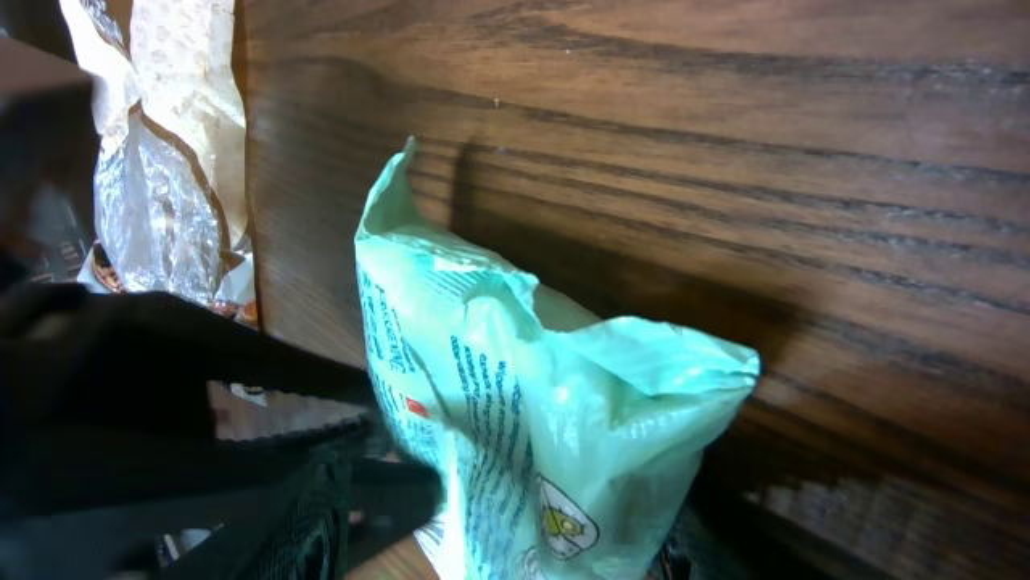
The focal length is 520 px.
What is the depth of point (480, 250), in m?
0.093
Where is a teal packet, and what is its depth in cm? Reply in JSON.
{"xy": [559, 408], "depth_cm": 7.5}
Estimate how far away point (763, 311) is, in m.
0.074
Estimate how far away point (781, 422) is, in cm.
7.6
